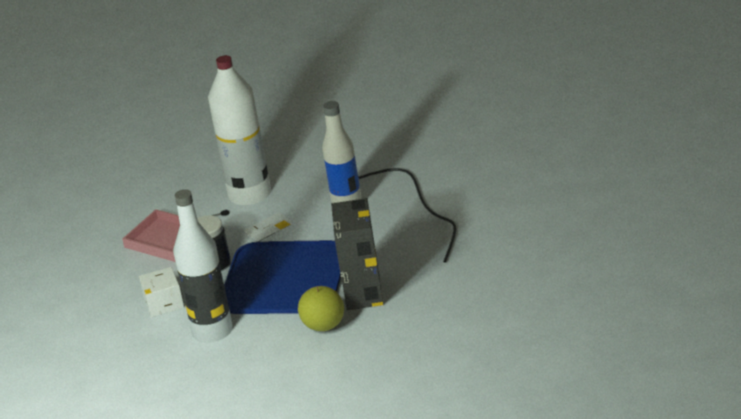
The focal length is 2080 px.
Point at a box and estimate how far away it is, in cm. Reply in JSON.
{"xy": [356, 254], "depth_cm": 372.9}
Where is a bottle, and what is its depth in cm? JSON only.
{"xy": [200, 275], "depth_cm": 368.7}
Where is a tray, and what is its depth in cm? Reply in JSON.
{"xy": [279, 275], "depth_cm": 391.2}
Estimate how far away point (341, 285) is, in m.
3.864
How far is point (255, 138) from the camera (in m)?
4.065
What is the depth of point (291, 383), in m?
3.642
